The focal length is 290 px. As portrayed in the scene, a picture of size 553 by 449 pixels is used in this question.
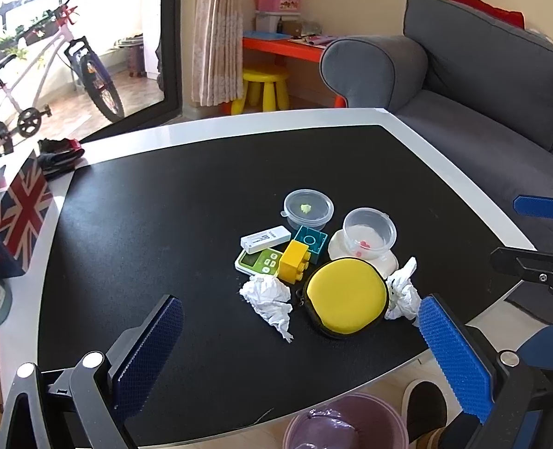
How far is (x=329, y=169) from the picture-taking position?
17.35 inches

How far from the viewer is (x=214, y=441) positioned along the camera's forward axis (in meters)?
0.491

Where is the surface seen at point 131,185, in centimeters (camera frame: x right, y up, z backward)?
(-22.3, 5.8, -39.1)

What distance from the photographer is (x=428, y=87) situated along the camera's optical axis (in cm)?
97.0

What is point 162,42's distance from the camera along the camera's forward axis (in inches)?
46.10

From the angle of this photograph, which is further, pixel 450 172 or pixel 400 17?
pixel 400 17

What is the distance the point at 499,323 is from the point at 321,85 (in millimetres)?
1502

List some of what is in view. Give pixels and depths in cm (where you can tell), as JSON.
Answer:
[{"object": "black table", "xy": [160, 240], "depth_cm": 32.2}, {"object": "rectangular tissue box", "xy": [16, 214]}, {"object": "yellow case", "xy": [344, 295], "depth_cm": 24.3}]

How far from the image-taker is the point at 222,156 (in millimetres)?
452

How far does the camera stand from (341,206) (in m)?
0.379

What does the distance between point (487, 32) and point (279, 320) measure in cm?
121.1

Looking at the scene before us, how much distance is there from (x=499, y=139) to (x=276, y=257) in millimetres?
880

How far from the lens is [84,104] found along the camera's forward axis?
4.728ft

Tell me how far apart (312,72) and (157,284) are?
1.586 meters

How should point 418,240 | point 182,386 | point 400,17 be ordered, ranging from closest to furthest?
point 182,386 → point 418,240 → point 400,17

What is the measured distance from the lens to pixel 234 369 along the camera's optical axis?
0.223m

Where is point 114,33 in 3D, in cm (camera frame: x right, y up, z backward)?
(-94.5, 106.3, -114.4)

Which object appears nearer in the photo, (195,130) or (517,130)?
(195,130)
